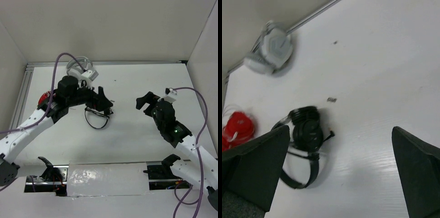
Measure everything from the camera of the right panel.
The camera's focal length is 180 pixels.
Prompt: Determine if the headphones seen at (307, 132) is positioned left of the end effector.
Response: yep

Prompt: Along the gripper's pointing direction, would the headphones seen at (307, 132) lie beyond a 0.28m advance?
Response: nope

